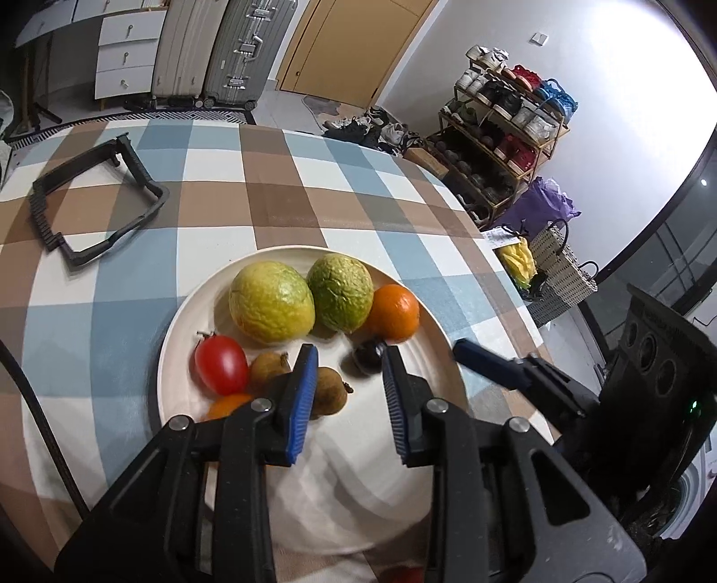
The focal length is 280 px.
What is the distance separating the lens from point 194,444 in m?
0.062

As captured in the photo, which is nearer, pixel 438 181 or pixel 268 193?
pixel 268 193

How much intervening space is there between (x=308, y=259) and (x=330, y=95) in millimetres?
2337

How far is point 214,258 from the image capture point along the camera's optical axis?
189 millimetres

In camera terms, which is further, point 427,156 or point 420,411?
point 427,156

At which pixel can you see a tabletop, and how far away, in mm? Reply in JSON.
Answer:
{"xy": [287, 180], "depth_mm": 282}

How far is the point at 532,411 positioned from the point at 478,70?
5.799ft

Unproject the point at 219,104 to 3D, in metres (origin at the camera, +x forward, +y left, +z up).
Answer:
(1.168, 0.723, 0.979)

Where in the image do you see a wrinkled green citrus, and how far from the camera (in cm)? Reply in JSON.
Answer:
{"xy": [341, 292], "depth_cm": 16.5}

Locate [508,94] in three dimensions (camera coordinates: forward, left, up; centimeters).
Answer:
(102.2, -83.1, 98.3)

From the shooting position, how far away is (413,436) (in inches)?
2.74

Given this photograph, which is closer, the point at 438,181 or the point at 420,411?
the point at 420,411

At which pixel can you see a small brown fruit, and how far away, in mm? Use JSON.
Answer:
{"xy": [330, 391], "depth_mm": 138}

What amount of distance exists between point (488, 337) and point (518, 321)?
3.61 inches

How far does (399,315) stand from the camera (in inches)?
7.07

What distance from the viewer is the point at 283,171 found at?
0.290 m

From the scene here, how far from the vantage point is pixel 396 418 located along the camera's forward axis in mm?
83

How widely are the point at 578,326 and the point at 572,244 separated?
34.80 inches

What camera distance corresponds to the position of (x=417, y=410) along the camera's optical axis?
7.9 cm

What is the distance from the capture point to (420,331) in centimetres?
21.2

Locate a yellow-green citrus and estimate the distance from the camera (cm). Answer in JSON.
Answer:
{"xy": [270, 302], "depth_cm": 13.8}

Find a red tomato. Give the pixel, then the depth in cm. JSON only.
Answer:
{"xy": [221, 364], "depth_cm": 12.4}

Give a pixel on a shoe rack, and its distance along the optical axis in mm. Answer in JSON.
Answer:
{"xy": [507, 135], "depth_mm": 1161}
